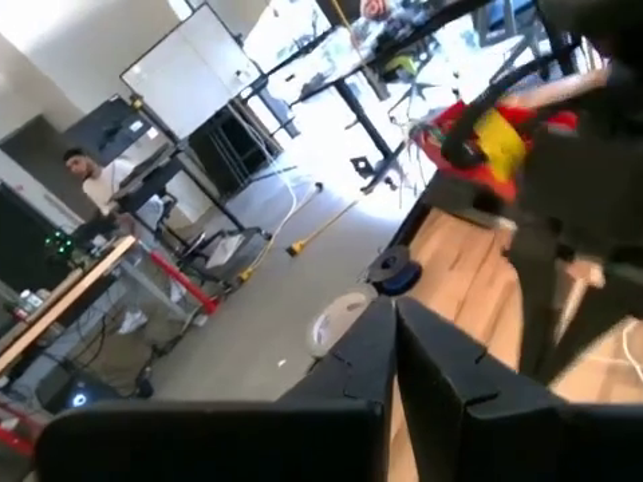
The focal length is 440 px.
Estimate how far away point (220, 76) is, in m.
3.77
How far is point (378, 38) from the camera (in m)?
2.29
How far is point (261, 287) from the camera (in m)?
3.02
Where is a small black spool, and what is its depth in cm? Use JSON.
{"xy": [393, 269], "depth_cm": 59.8}
